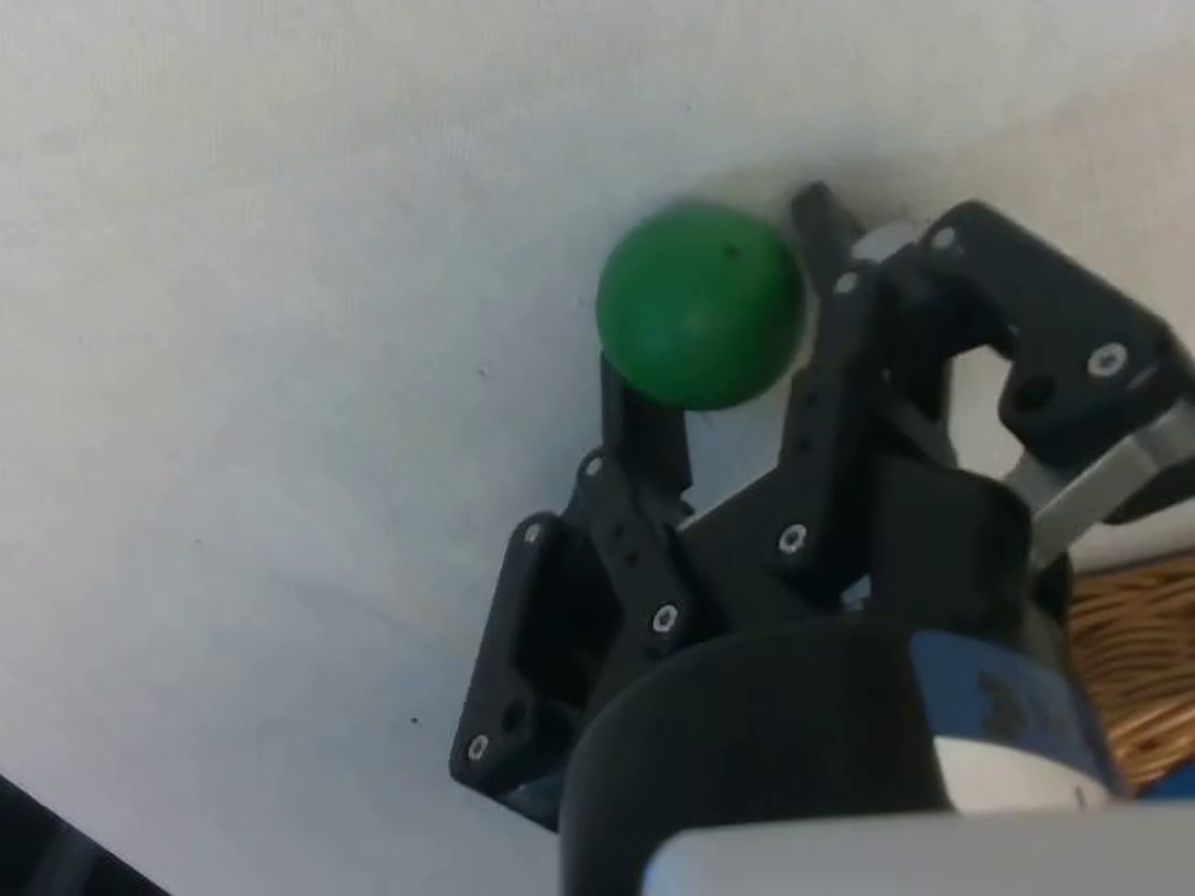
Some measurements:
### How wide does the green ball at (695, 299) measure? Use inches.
Roughly 1.7 in

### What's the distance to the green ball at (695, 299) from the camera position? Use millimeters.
Roughly 218 mm

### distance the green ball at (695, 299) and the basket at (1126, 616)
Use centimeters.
Roughly 14.9 cm

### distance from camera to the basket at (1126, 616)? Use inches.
Roughly 11.3 in

